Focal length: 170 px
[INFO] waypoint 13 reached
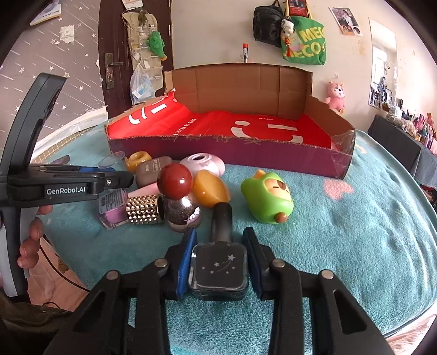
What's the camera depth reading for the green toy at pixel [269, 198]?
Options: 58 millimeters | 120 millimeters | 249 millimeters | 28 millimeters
120 millimeters
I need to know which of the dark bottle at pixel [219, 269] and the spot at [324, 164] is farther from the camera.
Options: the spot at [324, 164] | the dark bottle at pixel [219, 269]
the spot at [324, 164]
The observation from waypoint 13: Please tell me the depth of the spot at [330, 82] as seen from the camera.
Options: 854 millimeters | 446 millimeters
854 millimeters
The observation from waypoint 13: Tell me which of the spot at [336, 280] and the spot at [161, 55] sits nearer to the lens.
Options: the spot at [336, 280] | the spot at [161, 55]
the spot at [336, 280]
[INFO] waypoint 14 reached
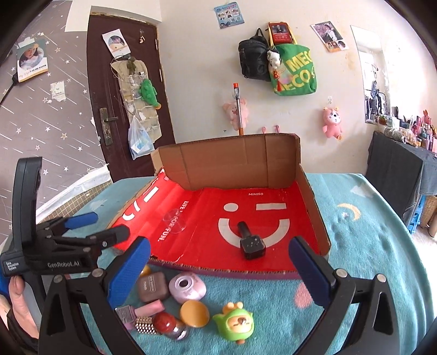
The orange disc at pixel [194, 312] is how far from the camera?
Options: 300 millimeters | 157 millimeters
157 millimeters
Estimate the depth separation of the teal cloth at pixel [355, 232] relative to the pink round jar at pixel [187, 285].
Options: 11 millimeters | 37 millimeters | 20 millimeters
37 millimeters
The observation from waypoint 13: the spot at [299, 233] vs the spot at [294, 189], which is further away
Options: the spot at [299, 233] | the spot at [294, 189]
the spot at [294, 189]
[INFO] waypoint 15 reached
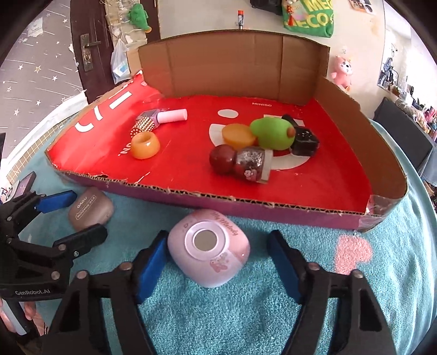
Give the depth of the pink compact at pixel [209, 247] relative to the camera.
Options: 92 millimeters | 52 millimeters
92 millimeters
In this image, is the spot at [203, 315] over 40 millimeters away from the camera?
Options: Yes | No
Yes
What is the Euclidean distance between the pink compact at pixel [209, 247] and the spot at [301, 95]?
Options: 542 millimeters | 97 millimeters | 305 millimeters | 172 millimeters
305 millimeters
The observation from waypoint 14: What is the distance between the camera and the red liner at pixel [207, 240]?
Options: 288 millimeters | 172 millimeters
288 millimeters
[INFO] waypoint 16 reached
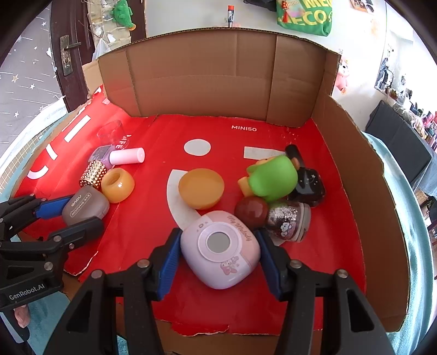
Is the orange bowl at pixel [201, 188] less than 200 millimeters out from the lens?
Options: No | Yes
Yes
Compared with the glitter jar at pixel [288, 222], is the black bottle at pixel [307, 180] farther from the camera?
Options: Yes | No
Yes
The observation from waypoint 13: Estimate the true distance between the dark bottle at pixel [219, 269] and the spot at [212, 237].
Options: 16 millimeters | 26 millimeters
26 millimeters
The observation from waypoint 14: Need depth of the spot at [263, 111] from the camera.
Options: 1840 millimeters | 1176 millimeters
1176 millimeters
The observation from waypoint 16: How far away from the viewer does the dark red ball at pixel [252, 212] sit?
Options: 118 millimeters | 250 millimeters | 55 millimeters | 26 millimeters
118 millimeters
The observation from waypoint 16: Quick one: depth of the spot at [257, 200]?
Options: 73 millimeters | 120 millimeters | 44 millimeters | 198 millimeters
120 millimeters
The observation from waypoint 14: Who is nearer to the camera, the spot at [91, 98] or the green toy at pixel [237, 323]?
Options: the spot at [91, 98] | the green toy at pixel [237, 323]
the green toy at pixel [237, 323]
